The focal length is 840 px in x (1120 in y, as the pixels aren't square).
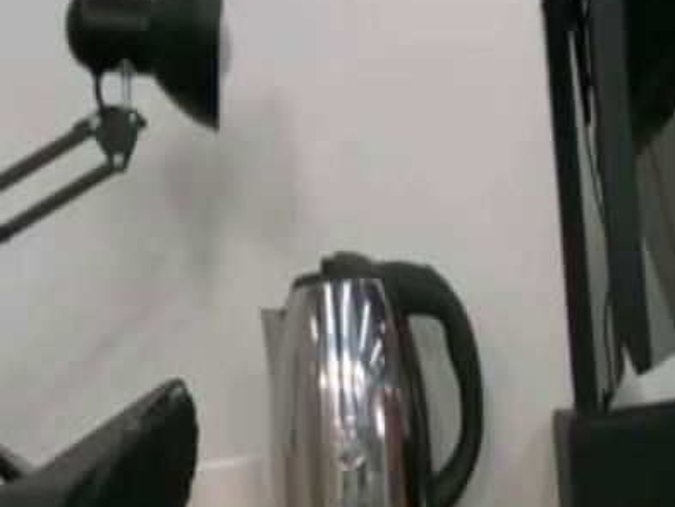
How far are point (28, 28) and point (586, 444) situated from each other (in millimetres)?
693

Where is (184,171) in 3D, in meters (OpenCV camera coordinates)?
(-0.160, -0.066, 0.955)

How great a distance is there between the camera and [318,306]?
790mm

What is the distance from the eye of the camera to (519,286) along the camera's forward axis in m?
0.89

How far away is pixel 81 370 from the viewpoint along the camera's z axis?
3.160 ft

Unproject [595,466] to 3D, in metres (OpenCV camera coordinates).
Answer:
(0.245, 0.151, 0.757)

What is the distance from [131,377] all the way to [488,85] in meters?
0.46

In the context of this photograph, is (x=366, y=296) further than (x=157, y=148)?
No

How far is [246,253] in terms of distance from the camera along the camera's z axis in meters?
0.94

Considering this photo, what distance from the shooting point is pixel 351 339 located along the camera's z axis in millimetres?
785

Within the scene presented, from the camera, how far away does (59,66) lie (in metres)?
0.98

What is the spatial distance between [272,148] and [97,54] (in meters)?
0.23

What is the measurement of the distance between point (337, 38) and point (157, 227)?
251mm

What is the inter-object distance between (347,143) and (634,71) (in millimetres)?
419

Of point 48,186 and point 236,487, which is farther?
point 48,186

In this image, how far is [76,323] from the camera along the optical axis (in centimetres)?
96.7

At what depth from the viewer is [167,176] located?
95.8cm

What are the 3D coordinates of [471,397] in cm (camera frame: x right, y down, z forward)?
(13.7, 10.8, 82.2)

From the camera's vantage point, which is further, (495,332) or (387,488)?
(495,332)

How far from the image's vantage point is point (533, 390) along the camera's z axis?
885mm

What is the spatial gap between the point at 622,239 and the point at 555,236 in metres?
0.14
